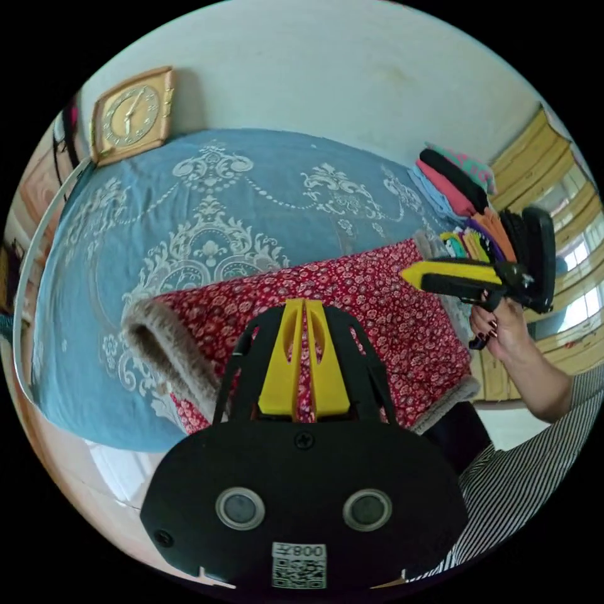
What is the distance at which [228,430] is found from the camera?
1.90 inches

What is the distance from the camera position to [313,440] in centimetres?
4.7

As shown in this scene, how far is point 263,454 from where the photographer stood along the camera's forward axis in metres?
0.043

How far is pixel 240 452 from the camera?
4.2cm

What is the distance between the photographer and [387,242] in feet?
1.737

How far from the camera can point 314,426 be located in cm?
5.1

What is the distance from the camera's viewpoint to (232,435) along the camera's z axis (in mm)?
47

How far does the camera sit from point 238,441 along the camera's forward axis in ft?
0.149

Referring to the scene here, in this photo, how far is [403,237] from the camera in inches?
22.54
